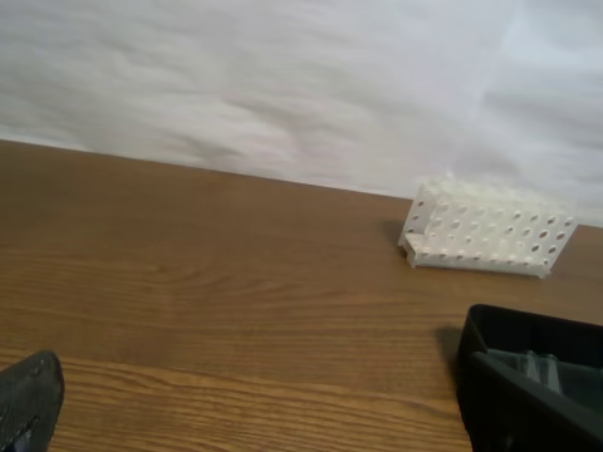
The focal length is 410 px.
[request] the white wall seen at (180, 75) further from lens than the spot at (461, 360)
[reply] yes
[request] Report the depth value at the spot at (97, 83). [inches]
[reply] 21.8 inches
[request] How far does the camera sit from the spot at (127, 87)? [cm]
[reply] 55.9 centimetres
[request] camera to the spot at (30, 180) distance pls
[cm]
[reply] 49.2 centimetres
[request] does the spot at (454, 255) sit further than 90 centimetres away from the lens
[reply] no
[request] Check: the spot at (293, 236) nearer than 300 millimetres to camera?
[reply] no
